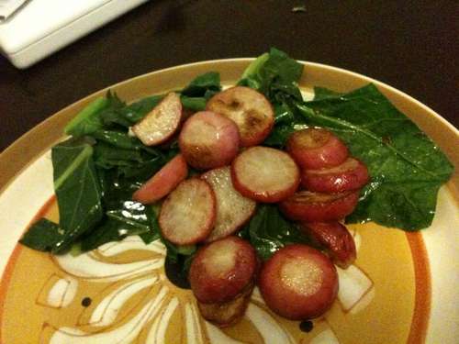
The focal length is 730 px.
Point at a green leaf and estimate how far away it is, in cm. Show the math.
Position in the image: (385, 156)
Edge pixels: (341, 95), (431, 222)
Size in the image = sqrt((431 - 341)^2 + (222 - 95)^2) = 156 px
Real size: about 7.1 cm
Depth = focal length * real size / size in the image = 730 * 7.1 / 156 = 33.2 cm
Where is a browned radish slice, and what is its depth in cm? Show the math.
Position in the image: (319, 205)
Edge pixels: (280, 208), (356, 203)
Size in the image = sqrt((356 - 280)^2 + (208 - 203)^2) = 76 px
Real size: about 3.3 cm
Depth = focal length * real size / size in the image = 730 * 3.3 / 76 = 31.7 cm
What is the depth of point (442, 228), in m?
0.31
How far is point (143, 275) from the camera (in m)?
0.32
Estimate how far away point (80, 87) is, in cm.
43.0
